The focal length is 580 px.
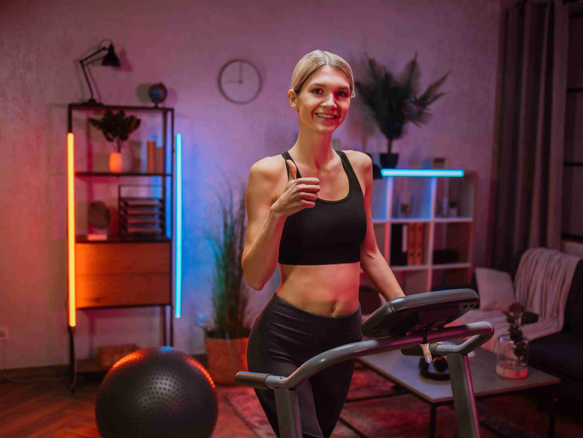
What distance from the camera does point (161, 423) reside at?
2.25 meters

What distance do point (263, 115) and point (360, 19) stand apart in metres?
1.04

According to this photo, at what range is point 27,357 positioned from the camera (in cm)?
385

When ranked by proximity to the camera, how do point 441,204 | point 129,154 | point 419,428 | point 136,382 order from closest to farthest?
point 136,382 < point 419,428 < point 129,154 < point 441,204

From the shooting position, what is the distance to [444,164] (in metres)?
4.41

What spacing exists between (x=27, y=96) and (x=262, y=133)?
1.55m

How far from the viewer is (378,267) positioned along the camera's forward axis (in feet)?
5.38

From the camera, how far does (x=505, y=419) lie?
325 cm

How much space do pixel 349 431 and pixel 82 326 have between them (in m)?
1.96

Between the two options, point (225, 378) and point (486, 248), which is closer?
point (225, 378)

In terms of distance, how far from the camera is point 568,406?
3501mm

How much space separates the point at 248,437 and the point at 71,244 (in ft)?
5.00

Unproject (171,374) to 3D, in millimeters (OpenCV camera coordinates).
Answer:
(-497, 639, 2390)

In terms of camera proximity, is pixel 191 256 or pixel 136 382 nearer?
pixel 136 382

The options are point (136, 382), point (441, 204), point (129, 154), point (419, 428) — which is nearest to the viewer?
point (136, 382)

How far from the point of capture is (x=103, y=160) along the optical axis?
152 inches

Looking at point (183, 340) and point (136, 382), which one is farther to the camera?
point (183, 340)

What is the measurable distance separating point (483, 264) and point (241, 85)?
2556 mm

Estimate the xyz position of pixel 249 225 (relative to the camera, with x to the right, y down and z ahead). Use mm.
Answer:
(-110, 18, 1509)

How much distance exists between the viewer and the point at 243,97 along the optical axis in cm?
407

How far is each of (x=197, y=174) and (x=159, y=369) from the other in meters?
1.89

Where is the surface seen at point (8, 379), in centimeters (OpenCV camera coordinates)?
(-182, 103, 375)

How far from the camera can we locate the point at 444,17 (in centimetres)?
454
